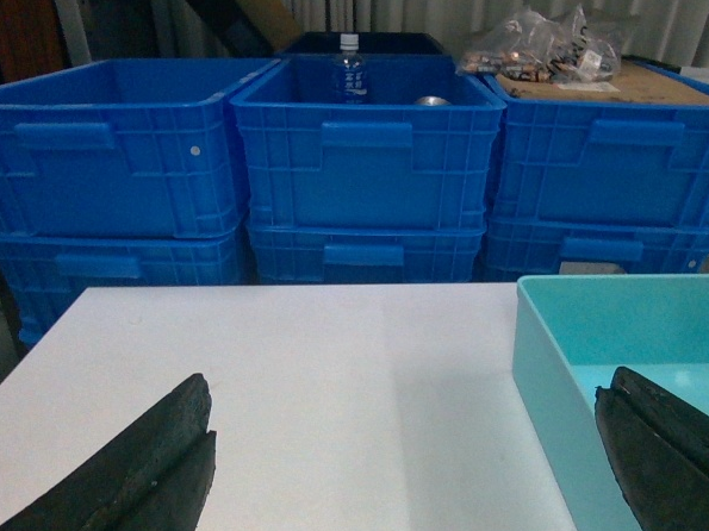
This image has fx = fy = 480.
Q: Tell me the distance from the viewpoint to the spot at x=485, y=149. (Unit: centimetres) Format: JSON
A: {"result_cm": 56.6}
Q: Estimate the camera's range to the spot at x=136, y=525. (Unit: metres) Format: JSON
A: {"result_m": 0.078}
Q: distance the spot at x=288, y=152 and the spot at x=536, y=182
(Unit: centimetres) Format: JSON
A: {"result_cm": 31.8}
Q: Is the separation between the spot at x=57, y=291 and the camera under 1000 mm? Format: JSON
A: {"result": true}
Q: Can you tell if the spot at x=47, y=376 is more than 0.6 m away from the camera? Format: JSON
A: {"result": false}
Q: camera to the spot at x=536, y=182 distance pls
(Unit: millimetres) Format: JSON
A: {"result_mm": 619}
